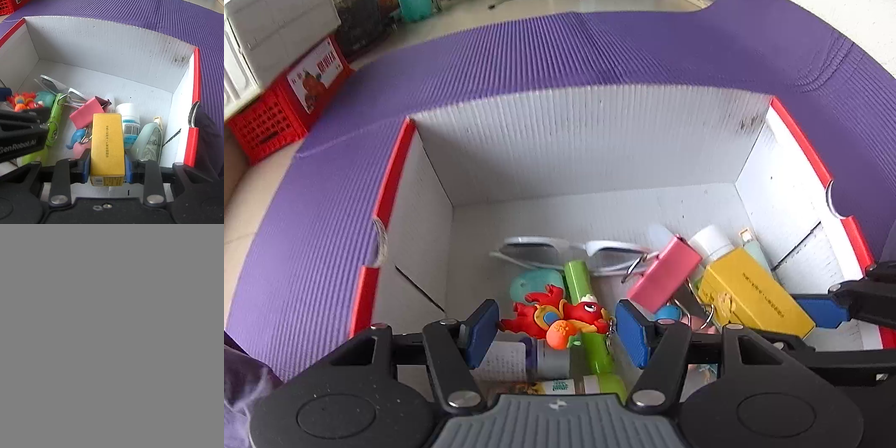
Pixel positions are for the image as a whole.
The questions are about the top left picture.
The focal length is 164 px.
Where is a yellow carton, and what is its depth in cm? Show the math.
Location: (107, 140)
Edges: (90, 149), (123, 150)
Size in the image = √((123 − 90)² + (150 − 149)²) = 33 px
True size ≈ 2.7 cm
Distance from the camera = focal length × true size / size in the image = 164 × 2.7 / 33 = 13.4 cm
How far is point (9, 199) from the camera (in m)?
0.05
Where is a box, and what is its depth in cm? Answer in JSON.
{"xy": [107, 37], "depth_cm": 21.5}
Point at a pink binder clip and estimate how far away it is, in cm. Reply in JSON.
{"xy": [87, 109], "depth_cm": 20.3}
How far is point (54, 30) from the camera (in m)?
0.23
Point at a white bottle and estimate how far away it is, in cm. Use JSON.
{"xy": [129, 118], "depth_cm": 21.1}
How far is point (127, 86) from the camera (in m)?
0.27
